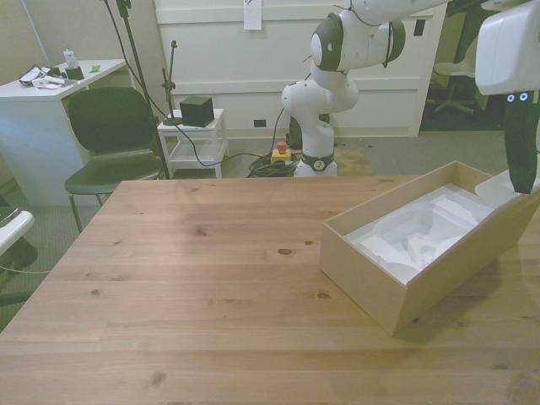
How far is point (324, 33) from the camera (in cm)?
71.1
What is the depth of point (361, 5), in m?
0.629
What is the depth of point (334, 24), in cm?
70.0
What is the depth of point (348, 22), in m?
0.696
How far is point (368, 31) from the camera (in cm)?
70.2
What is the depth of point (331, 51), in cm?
71.8
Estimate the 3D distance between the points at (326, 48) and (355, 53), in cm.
6.6
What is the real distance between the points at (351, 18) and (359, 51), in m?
0.069
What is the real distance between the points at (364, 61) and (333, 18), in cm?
11.3
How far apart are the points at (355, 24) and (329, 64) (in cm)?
9.3
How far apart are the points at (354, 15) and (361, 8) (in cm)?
4.0
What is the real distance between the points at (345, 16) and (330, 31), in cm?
4.4
